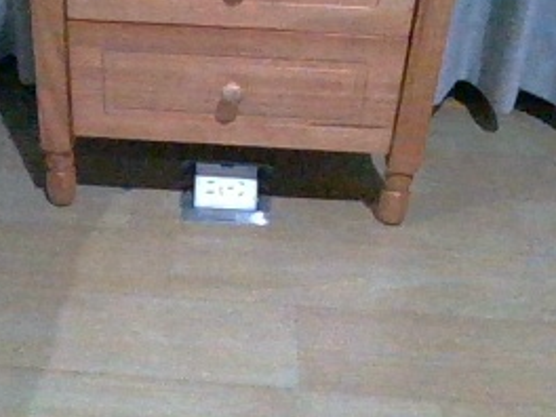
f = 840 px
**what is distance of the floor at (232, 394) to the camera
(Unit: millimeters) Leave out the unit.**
810

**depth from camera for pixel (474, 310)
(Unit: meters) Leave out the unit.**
0.956

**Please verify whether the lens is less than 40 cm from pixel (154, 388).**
No

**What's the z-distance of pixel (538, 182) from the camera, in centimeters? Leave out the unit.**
121.3

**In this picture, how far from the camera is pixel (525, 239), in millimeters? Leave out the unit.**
1086

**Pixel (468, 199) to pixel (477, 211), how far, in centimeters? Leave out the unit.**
3.0

